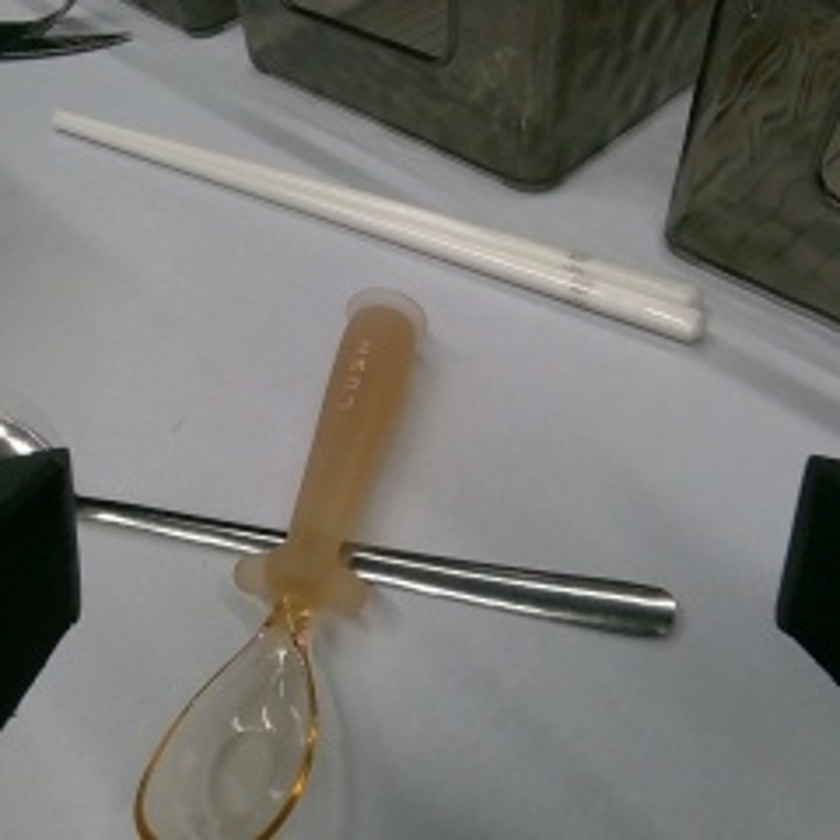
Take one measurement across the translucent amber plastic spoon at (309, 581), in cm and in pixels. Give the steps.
True span ~ 2.6 cm
Endpoints: (251, 556), (360, 604)
Span in the image = sqrt((360 - 251)**2 + (604 - 556)**2) = 119 px
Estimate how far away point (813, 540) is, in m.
0.083
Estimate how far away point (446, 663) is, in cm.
14.4
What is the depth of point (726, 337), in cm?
18.8
